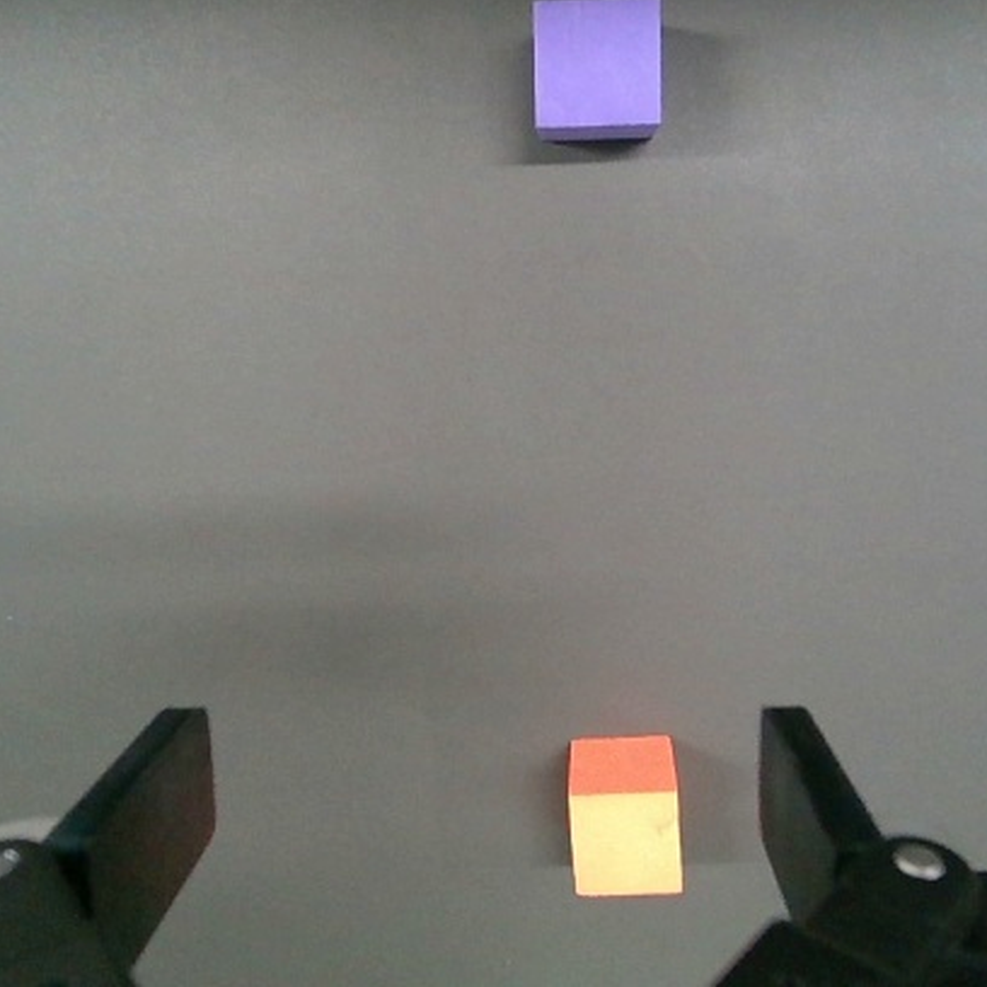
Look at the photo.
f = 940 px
Width-wise, the orange block seen at (627, 852) comes in at 6 centimeters.
Relative to the camera, the orange block seen at (627, 852) sits at a depth of 51 centimeters.
